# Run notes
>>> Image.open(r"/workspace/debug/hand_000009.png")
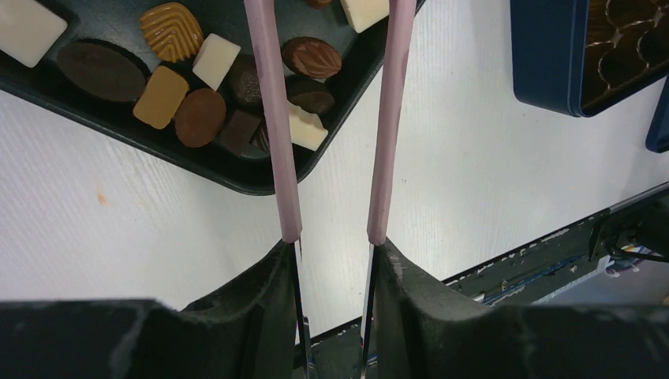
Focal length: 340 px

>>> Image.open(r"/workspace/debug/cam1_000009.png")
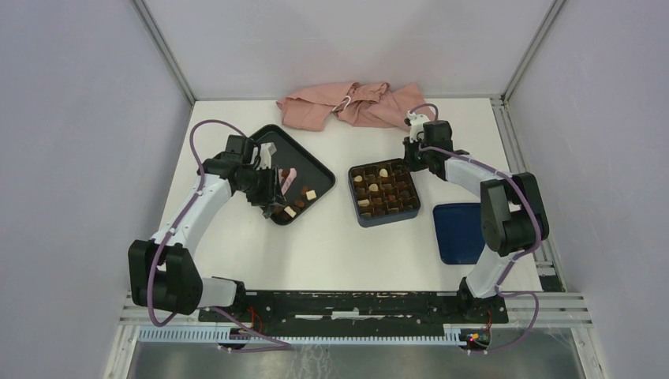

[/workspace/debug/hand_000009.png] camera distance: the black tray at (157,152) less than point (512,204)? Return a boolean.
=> true
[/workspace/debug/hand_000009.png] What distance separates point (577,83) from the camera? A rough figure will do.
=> Depth: 24 centimetres.
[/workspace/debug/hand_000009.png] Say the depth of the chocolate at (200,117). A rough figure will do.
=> Close to 19 centimetres.
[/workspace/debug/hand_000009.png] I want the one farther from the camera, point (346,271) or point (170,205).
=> Point (346,271), by depth.
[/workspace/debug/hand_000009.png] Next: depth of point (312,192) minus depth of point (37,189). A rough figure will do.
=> Around 7 centimetres, I think.
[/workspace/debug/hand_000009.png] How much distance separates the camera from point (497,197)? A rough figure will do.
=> About 35 centimetres.
